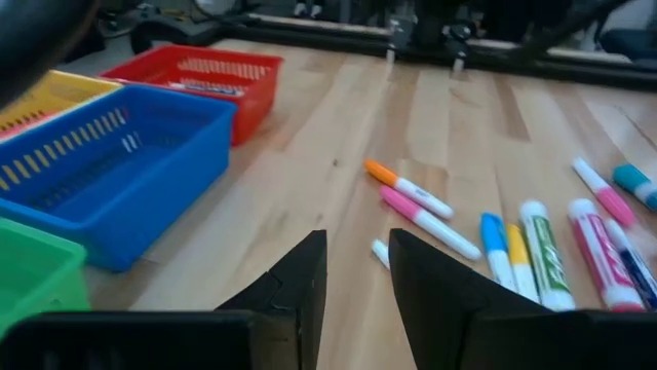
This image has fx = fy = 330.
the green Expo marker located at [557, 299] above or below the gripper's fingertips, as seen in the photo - below
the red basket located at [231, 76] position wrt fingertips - left 127 millimeters, up 46 millimeters, forward 311 millimeters
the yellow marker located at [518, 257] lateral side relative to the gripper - right
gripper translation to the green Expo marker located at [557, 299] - right 118 millimeters, down 67 millimeters, forward 57 millimeters
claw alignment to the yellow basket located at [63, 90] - left 265 millimeters, up 35 millimeters
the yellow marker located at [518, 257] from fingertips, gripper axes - right 112 millimeters, down 61 millimeters, forward 91 millimeters
